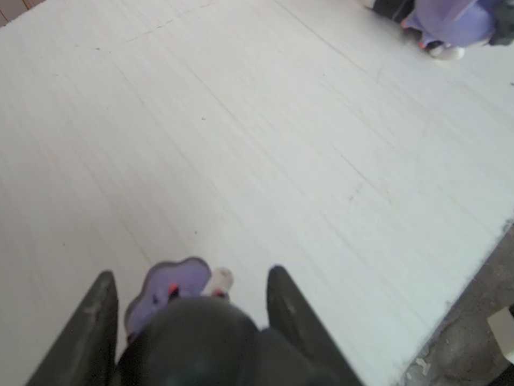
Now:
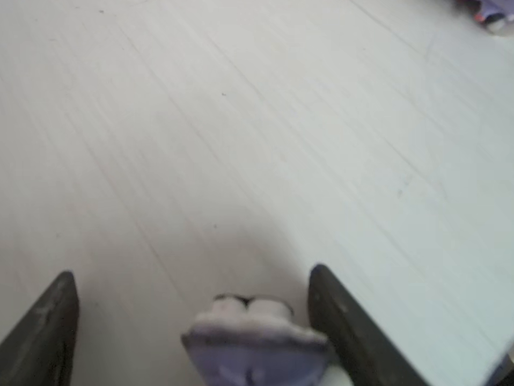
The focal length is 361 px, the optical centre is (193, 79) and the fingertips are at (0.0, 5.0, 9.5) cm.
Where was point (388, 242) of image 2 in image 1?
[340, 241]
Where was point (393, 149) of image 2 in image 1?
[346, 161]
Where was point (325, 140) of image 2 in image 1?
[289, 156]
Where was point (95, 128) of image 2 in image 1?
[94, 151]
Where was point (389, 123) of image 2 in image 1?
[343, 139]
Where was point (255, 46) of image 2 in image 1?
[230, 76]
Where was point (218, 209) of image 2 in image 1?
[198, 218]
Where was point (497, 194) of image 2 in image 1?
[432, 197]
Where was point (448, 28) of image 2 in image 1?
[396, 54]
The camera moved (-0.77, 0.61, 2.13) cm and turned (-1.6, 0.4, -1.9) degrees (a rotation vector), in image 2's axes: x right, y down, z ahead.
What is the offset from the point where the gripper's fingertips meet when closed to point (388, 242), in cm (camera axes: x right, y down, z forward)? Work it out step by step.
In image 1: (340, 241)
Lens distortion: small
With the camera's turn undone = (340, 241) rotated by (1.6, -0.4, 1.9) degrees = (330, 233)
Disparity in x = 330 - 388 = -58 px
Pixels from centre = 330 - 193 = 137 px
Depth = (focal length × move right - pixels from centre × move ahead) / disparity = (361 × (-0.77) - 137 × 2.13) / (-58) = (-277.97 - 291.81) / (-58) = -569.78 / (-58) = 9.8 cm
Right of the camera ≈ 5.3 cm
Down from the camera ≈ 4.2 cm
From the fingertips = (right, down, depth) - fingertips = (5.3, 4.2, 9.8) - (0.0, 5.0, 9.5) = (5.3, -0.8, 0.3) cm
Between the fingers? no
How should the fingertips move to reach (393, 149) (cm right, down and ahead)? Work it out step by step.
In image 1: (346, 161)
Lens distortion: small
With the camera's turn undone = (346, 161) rotated by (1.6, -0.4, 1.9) degrees = (340, 155)
Disparity in x = 340 - 393 = -53 px
Pixels from centre = 340 - 193 = 147 px
Depth = (focal length × move right - pixels from centre × move ahead) / disparity = (361 × (-0.77) - 147 × 2.13) / (-53) = (-277.97 - 313.11) / (-53) = -591.08 / (-53) = 11.2 cm
Right of the camera ≈ 6.2 cm
Down from the camera ≈ 2.0 cm
From the fingertips = (right, down, depth) - fingertips = (6.2, 2.0, 11.2) - (0.0, 5.0, 9.5) = (6.2, -3.0, 1.7) cm
Between the fingers? no
